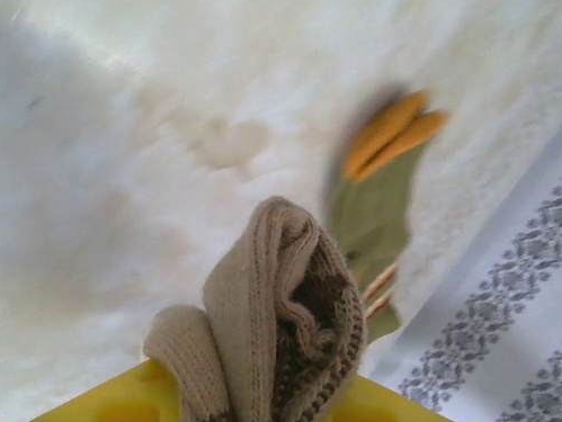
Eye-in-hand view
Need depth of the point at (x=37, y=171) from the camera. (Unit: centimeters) ~13.0 cm
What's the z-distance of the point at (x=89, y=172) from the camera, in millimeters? ~144 mm
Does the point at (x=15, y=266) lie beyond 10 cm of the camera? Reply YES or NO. YES
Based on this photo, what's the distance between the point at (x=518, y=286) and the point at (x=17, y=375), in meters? ~0.705 m
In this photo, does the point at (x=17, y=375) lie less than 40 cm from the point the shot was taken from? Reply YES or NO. YES
